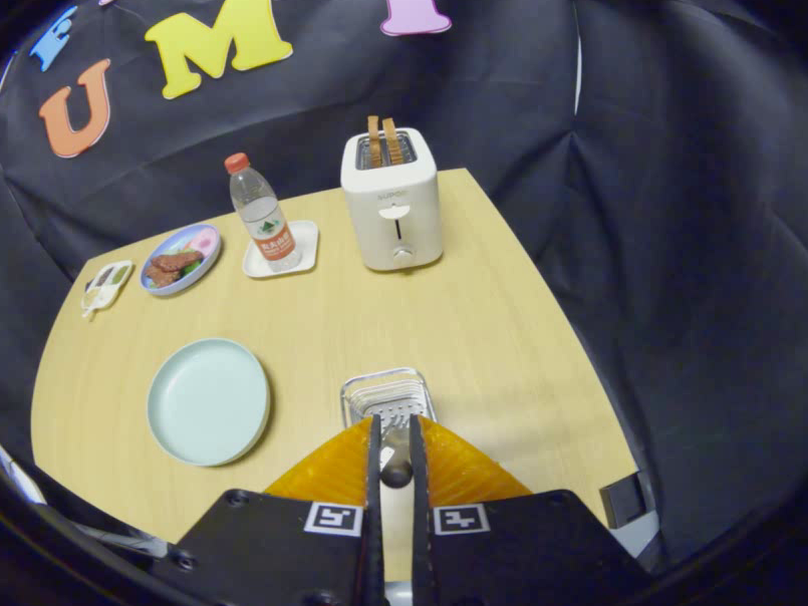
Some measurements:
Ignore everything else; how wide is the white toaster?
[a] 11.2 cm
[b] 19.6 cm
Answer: a
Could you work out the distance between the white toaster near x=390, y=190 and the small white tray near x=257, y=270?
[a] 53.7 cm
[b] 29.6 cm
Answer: b
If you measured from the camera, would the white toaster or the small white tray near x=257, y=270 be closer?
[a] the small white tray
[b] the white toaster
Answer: b
